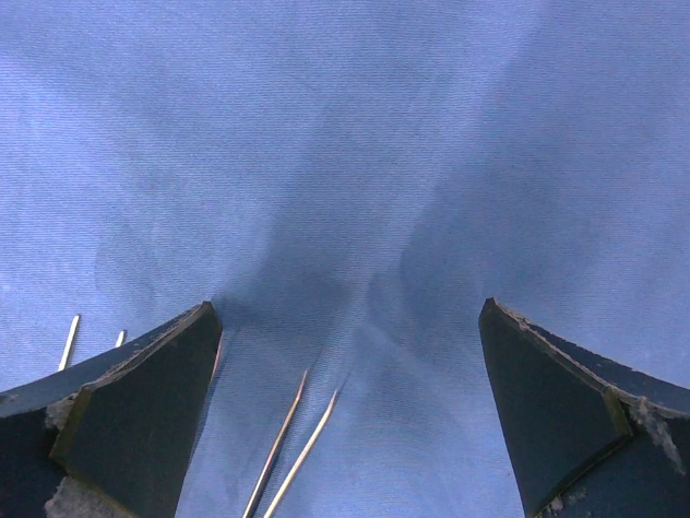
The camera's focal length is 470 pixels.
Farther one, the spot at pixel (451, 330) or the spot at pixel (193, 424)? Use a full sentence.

Of the two, the spot at pixel (451, 330) and the spot at pixel (193, 424), the farther is the spot at pixel (451, 330).

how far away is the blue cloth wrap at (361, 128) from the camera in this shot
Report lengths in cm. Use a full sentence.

The distance from the camera to the blue cloth wrap at (361, 128) is 14.4 cm.

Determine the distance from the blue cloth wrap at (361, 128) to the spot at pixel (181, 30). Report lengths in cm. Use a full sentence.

The blue cloth wrap at (361, 128) and the spot at pixel (181, 30) are 5.9 cm apart.

